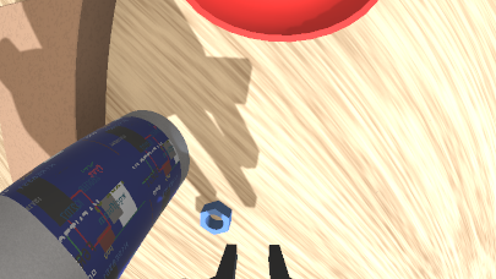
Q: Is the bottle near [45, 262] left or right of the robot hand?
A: Easy: left.
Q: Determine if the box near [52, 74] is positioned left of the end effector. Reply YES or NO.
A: YES
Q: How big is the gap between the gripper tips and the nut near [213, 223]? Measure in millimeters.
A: 40 millimeters from the fingertips.
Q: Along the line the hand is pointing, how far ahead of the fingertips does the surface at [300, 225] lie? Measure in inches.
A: Roughly 1.1 inches.
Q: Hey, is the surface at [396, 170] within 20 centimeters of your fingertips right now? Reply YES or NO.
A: YES
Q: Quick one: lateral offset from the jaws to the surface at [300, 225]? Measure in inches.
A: Close to 1.3 inches to the right.
